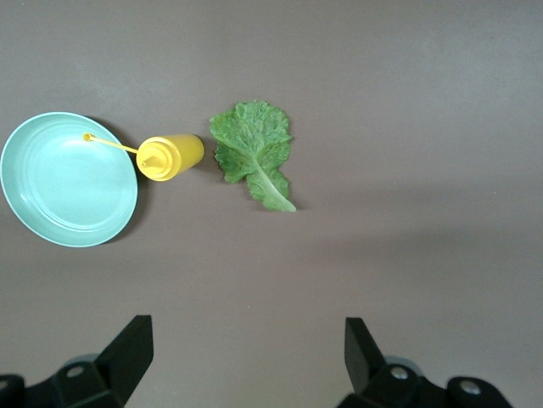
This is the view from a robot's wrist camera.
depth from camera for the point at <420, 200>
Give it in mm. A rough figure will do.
503 mm.
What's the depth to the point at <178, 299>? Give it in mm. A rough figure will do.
545 mm.
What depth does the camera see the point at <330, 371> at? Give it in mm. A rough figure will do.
575 mm.
